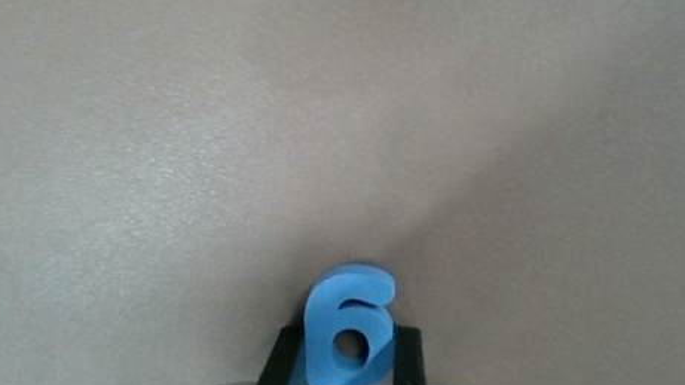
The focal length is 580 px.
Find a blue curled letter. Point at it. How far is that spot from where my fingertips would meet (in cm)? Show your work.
Where the fingertips would meet: pixel (348, 378), depth ≈ 16.4 cm
Blue curled letter: pixel (348, 299), depth ≈ 15.3 cm
Ahead = object depth − fingertip depth = 15.3 − 16.4 = -1.1 cm
Right of the fingertips ≈ 0.1 cm
Down from the fingertips ≈ -2.5 cm
Straight-line distance = √(ahead² + right² + down²) = √((-1.1)² + 0.1² + (-2.5)²) = 2.7 cm
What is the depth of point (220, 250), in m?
0.156
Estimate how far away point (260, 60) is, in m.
0.149
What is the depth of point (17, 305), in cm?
15.9
